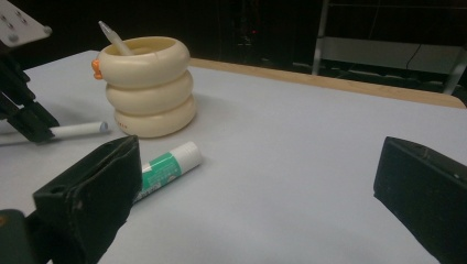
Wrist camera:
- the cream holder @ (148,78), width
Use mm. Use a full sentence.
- The width across the cream holder @ (148,78) works out to 95 mm.
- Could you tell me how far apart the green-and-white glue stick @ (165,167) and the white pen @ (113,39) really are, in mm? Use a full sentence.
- The distance from the green-and-white glue stick @ (165,167) to the white pen @ (113,39) is 173 mm.
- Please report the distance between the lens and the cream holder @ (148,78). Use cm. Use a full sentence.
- In this image, the depth of the cream holder @ (148,78) is roughly 24.3 cm.
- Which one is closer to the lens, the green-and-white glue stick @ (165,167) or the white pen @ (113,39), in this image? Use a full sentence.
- Looking at the green-and-white glue stick @ (165,167) and the white pen @ (113,39), the camera sits closer to the green-and-white glue stick.
